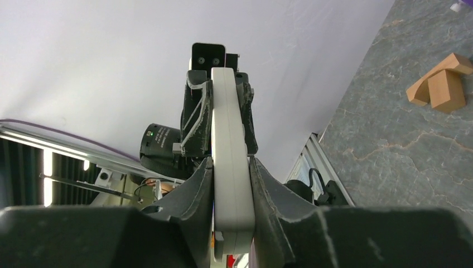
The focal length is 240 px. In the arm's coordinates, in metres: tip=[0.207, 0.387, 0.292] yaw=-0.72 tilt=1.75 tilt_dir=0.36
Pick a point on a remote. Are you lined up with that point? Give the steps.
Remote: at (227, 156)
Where the gripper would land if lowered vertically: right of the image
Error right in the image ≈ 0.009 m, after correcting for the viewing angle (in raw pixels, the point is left of the landing spot)
Error up in the image ≈ -0.013 m
Image right, in the arm's axes = (cos(yaw), sin(yaw)) = (cos(-0.72), sin(-0.72)) = (0.752, -0.659)
Image up, in the arm's axes = (-sin(yaw), cos(yaw)) = (0.659, 0.752)
Move = error right * image right + error up * image up = 0.009 * (0.752, -0.659) + (-0.013) * (0.659, 0.752) = (-0.002, -0.016) m
Goal = tip + move = (0.207, 0.387) + (-0.002, -0.016) = (0.205, 0.371) m
Distance to move = sqrt((-0.002)^2 + (-0.016)^2) = 0.016 m
Lined up (within 0.02 m)? 0.016 < 0.02, so yes
